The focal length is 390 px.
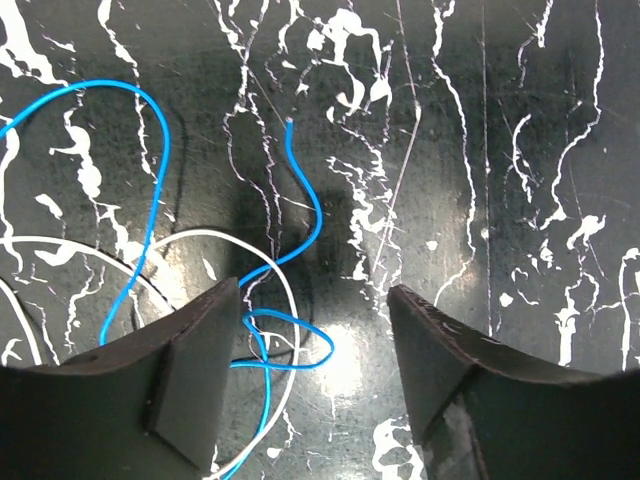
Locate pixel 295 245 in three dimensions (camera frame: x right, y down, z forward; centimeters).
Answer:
(-1.2, 0.1, 17.4)

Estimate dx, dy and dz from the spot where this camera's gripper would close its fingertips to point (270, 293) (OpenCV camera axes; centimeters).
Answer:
(-2.1, 0.3, 2.7)

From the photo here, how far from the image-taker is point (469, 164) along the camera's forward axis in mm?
179

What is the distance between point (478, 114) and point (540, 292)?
0.09 metres

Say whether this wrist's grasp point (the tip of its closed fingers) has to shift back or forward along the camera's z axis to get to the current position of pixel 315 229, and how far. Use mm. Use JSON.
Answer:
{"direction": "forward", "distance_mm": 25}

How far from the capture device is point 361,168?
173 millimetres

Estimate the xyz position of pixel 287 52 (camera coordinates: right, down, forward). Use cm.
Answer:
(-1.4, -8.0, 16.2)

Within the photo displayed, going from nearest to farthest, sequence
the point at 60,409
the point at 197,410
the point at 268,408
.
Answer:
the point at 60,409 < the point at 197,410 < the point at 268,408

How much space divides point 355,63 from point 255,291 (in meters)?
0.11

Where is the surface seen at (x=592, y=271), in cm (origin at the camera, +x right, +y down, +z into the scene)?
(13.8, 1.4, 19.6)

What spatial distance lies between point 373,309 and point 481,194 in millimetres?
74

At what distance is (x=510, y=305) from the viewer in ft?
0.63

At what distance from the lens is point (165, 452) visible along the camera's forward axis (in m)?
0.08

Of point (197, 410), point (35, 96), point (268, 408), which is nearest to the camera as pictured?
point (197, 410)

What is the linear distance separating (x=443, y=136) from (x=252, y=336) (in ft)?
0.41

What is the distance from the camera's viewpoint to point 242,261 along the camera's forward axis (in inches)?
6.78

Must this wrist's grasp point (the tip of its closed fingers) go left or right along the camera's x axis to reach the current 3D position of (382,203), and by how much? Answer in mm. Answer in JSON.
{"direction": "right", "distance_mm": 29}

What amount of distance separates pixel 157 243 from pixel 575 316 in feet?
0.68

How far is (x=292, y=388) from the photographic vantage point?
184 mm

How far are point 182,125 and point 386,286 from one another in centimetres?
11.4

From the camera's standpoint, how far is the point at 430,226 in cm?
18.1

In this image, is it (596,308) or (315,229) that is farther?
(596,308)

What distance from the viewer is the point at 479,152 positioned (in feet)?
0.59

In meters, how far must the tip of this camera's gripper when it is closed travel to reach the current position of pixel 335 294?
0.03

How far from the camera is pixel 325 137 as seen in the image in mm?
169

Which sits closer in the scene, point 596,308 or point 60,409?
point 60,409

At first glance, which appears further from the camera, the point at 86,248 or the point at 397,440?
the point at 397,440
